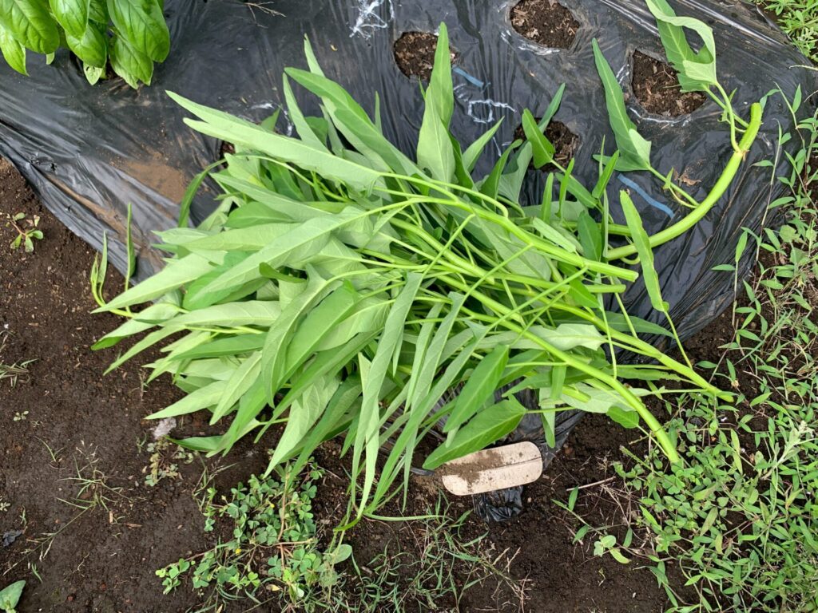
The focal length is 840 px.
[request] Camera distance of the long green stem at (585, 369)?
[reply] 69.6 cm
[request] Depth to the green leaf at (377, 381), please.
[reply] 65.6 cm
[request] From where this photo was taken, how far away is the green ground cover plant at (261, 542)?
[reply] 88.9 cm
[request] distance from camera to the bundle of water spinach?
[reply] 68.3 cm
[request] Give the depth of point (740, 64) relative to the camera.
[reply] 83.5 cm
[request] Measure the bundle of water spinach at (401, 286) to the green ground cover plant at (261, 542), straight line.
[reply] 36.8 cm
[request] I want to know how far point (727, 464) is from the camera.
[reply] 88.7 cm
